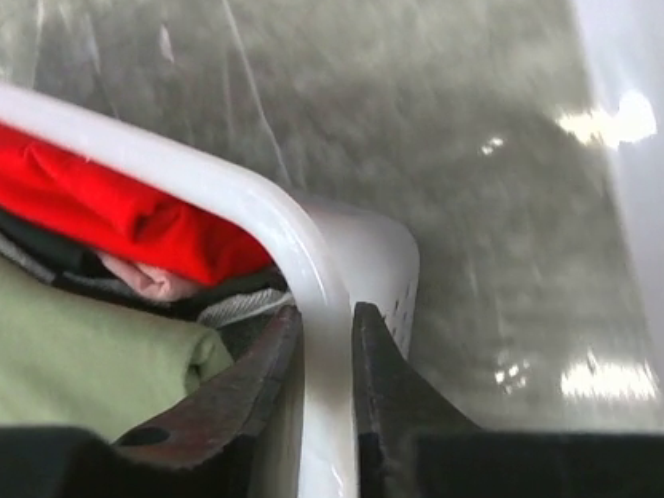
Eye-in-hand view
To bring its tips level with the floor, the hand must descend 10.0cm.
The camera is 21.3cm above the floor.
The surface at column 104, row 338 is 11.2cm above the floor.
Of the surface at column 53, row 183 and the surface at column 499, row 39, the surface at column 53, row 183 is higher.
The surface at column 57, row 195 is 11.2cm above the floor.
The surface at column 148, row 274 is 10.3cm above the floor.
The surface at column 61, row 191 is 11.1cm above the floor.
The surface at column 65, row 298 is 11.1cm above the floor.
